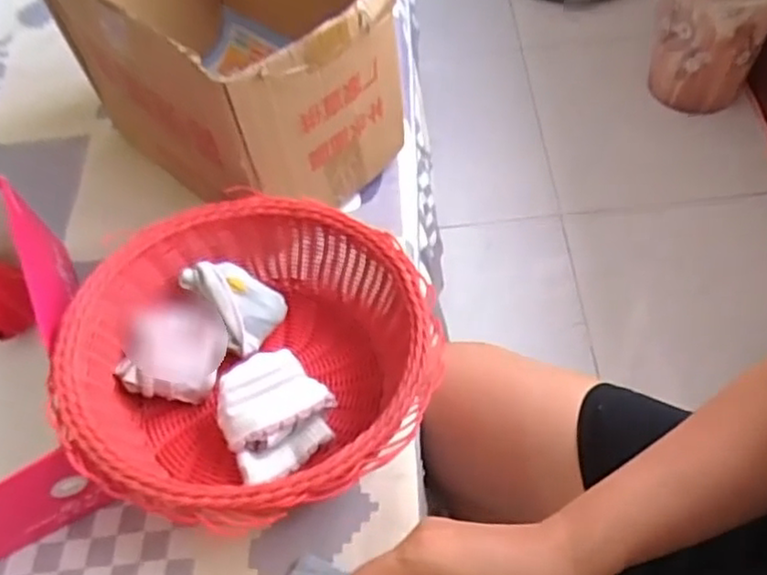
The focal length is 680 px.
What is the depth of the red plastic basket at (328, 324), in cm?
55.6
